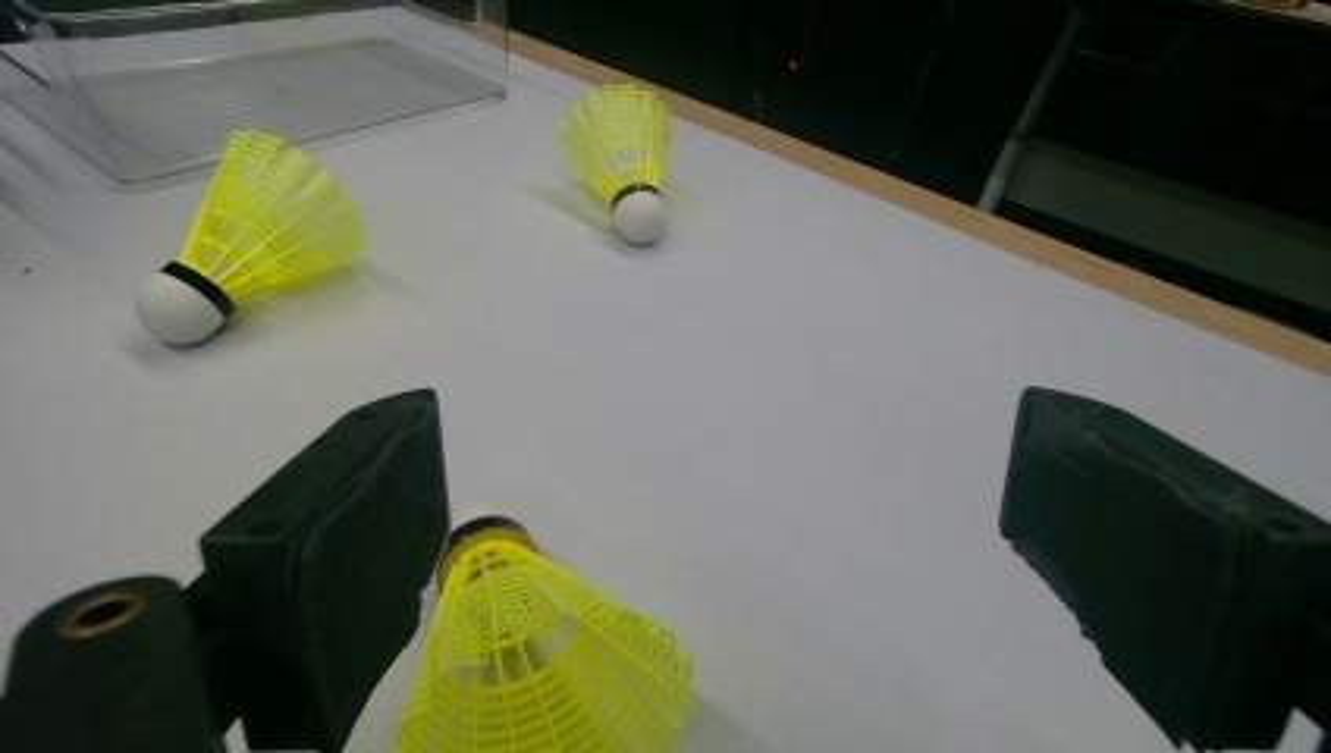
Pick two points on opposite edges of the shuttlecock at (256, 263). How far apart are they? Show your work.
Actual span ≈ 7.3 cm
Endpoints: (221, 324), (314, 164)
Span in the image = √((314 - 221)² + (324 - 164)²) = 185 px
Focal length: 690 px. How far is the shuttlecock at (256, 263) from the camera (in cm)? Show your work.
Distance = focal length · actual span / span in the image = 690 · 7.3 / 185 = 27.2 cm
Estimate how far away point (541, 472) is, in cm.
23.2
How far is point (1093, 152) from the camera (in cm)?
152.7
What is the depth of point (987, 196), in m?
1.611
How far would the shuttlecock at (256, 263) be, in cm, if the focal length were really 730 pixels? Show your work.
Distance = focal length · actual span / span in the image = 730 · 7.3 / 185 = 28.8 cm
